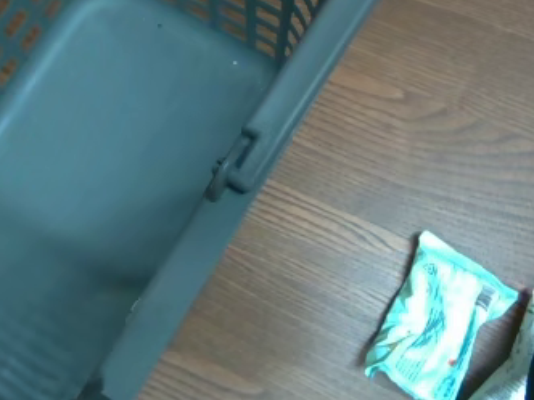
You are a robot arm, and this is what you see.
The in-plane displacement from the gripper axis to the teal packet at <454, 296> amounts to 163 millimeters right and 186 millimeters down.
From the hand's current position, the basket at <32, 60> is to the left.
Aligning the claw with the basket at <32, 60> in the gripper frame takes 190 millimeters left and 37 millimeters down.
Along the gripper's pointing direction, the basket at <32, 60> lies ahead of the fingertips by 397 millimeters.
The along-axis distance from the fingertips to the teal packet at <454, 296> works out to 252 millimeters.
